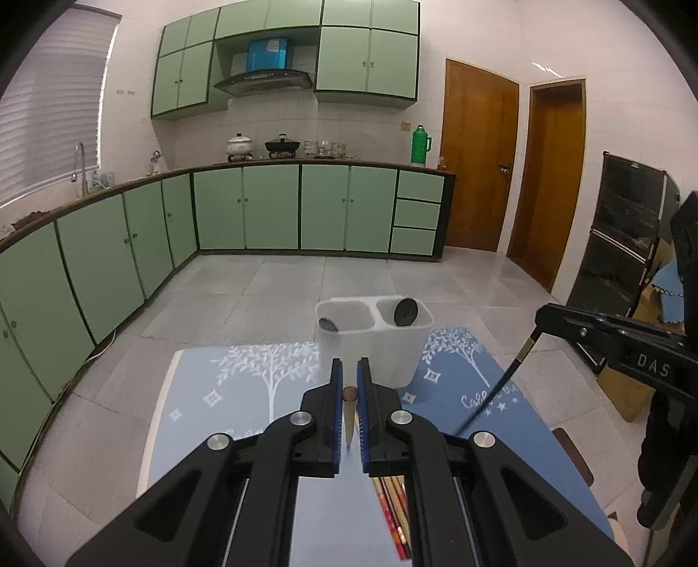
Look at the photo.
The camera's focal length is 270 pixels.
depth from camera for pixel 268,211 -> 197.2 centimeters
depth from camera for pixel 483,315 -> 153.7 centimeters
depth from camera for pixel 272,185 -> 186.7 centimeters
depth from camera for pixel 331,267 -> 199.1 centimeters
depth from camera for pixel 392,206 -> 197.1 centimeters
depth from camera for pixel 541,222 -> 211.5 centimeters
